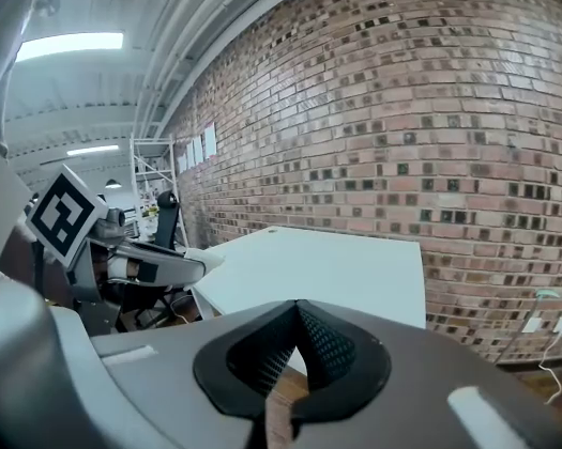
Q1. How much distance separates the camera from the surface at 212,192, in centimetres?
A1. 152.1 centimetres or so.

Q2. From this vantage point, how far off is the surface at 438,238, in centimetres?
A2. Close to 45.8 centimetres.

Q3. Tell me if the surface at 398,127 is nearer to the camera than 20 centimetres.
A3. No

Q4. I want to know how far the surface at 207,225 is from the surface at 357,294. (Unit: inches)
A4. Around 69.7 inches.

